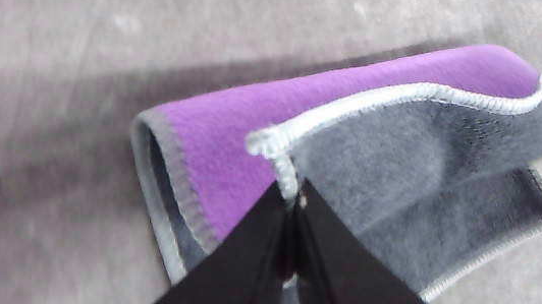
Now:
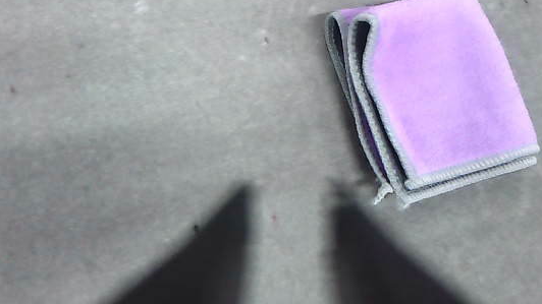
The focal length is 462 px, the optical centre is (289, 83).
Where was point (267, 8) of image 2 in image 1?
[4, 111]
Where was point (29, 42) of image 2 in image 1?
out of view
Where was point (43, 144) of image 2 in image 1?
out of view
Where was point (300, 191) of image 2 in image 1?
out of view
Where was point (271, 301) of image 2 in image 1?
out of view
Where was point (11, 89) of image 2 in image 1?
out of view
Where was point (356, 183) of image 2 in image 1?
out of view
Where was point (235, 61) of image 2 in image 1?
out of view
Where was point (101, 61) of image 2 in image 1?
out of view
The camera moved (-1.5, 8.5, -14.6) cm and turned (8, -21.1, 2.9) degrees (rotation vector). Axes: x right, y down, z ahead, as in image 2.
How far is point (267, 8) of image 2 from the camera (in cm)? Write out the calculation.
Match in image 1: (4, 111)
Lens distortion: small
Corrected for the turn = (4, 111) rotated by (-8, 21.1, -2.9) degrees = (203, 178)
Disparity in y = 178 − 8 = 170 px
Pixels from centre = 178 − 83 = 95 px
Depth = (focal length × move down − pixels from centre × move ahead) / disparity = (462 × 8.5 − 95 × (-14.6)) / 170 = (3927 − (-1387)) / 170 = 5314 / 170 = 31.3 cm
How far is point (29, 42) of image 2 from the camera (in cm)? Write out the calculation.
Match in image 1: out of view, so can't triangulate
Depth by eye ≈ 26.6 cm
